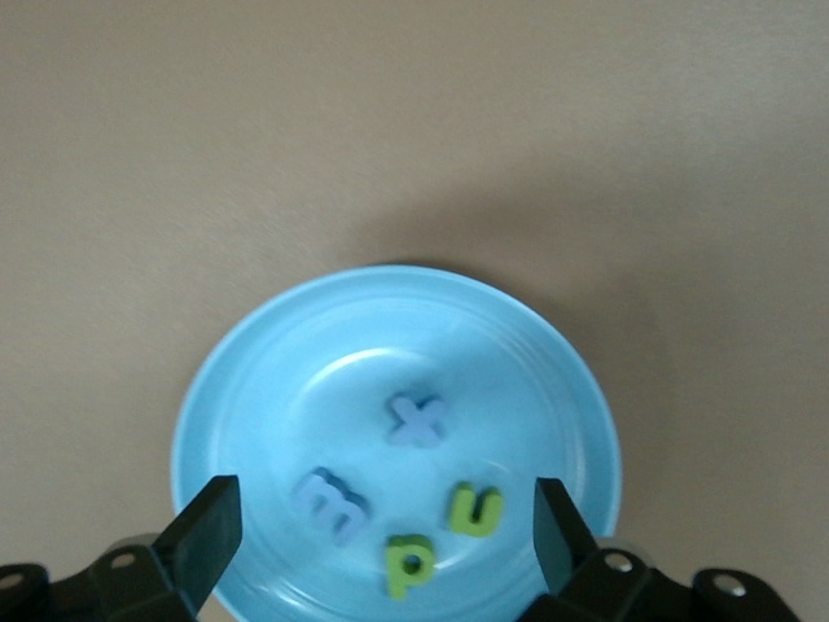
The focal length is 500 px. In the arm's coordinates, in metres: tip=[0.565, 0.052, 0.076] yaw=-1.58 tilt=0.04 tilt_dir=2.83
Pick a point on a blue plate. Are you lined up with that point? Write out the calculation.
Blue plate: at (384, 385)
Going straight down, the gripper lands at: (398, 428)
Offset right in the picture ≈ -0.007 m
Offset up in the picture ≈ 0.020 m
Picture right, in the arm's axes = (cos(yaw), sin(yaw)) = (cos(-1.58), sin(-1.58)) = (-0.009, -1.000)
Picture up, in the arm's axes = (-sin(yaw), cos(yaw)) = (1.000, -0.009)
Move = offset right · picture right + offset up · picture up = -0.007 · (-0.009, -1.000) + 0.020 · (1.000, -0.009) = (0.020, 0.007) m
New position = tip + move = (0.565, 0.052) + (0.020, 0.007) = (0.585, 0.059) m
Distance to move = √(0.020² + 0.007²) = 0.021 m
Lined up (within 0.02 m)? 0.021 ≥ 0.02, so no
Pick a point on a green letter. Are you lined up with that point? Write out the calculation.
Green letter: at (409, 556)
Going straight down, the gripper lands at: (398, 428)
Offset right in the picture ≈ 0.003 m
Offset up in the picture ≈ -0.069 m
Picture right, in the arm's axes = (cos(yaw), sin(yaw)) = (cos(-1.58), sin(-1.58)) = (-0.009, -1.000)
Picture up, in the arm's axes = (-sin(yaw), cos(yaw)) = (1.000, -0.009)
Move = offset right · picture right + offset up · picture up = 0.003 · (-0.009, -1.000) + (-0.069) · (1.000, -0.009) = (-0.069, -0.002) m
New position = tip + move = (0.565, 0.052) + (-0.069, -0.002) = (0.496, 0.050) m
Distance to move = √((-0.069)² + (-0.002)²) = 0.069 m
Lined up (within 0.02 m)? 0.069 ≥ 0.02, so no
